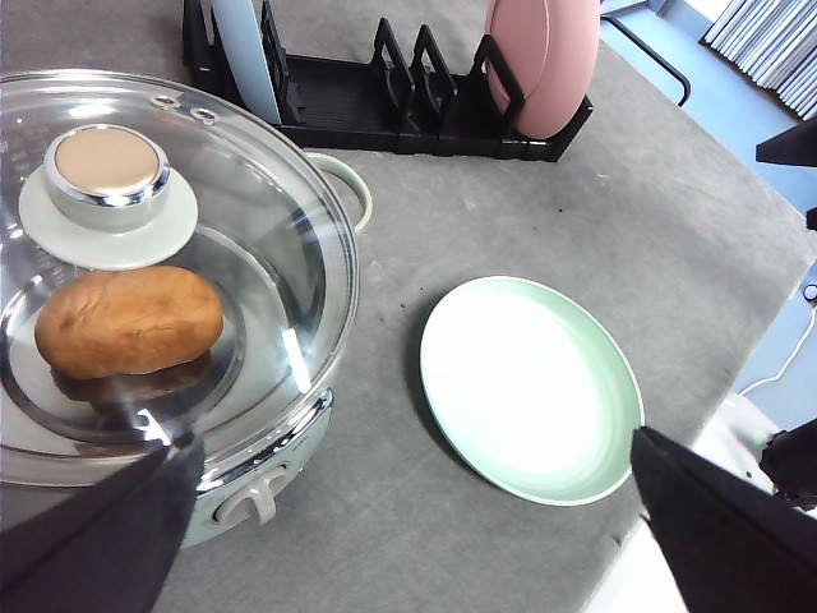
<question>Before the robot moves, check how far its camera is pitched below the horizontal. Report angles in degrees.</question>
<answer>51</answer>
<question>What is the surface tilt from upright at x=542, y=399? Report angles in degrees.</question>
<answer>89</answer>
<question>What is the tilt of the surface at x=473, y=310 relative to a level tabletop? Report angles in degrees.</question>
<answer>31</answer>
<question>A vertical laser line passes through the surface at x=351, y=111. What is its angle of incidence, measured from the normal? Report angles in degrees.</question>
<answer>1</answer>
